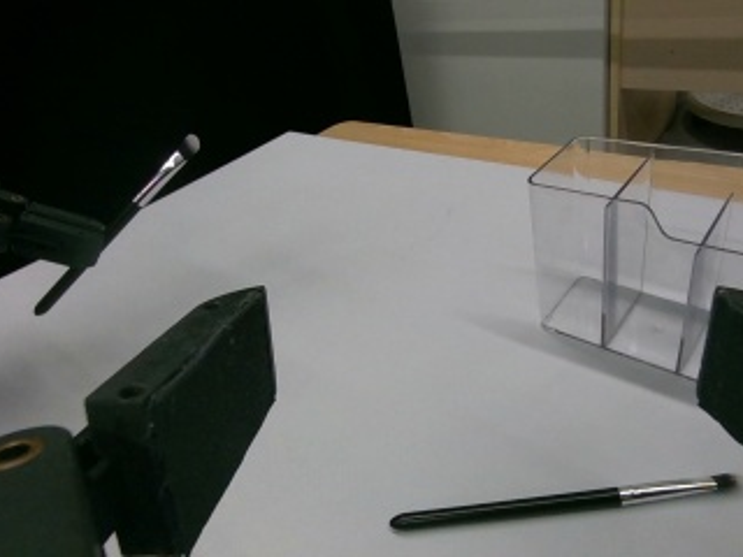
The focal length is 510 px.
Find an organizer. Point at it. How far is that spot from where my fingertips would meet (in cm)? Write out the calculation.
Where the fingertips would meet: pixel (479, 307), depth ≈ 11.2 cm
Organizer: pixel (681, 249), depth ≈ 21.9 cm
Forward = object depth - fingertip depth = 21.9 - 11.2 = 10.7 cm
Right of the fingertips ≈ 9.7 cm
Down from the fingertips ≈ -1.9 cm
Total distance = √(forward² + right² + down²) = √(10.7² + 9.7² + (-1.9)²) = 14.6 cm
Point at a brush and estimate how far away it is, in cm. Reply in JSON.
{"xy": [553, 502], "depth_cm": 21.9}
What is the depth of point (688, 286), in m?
0.228
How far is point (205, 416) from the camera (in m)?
0.070
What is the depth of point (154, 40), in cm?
116.1
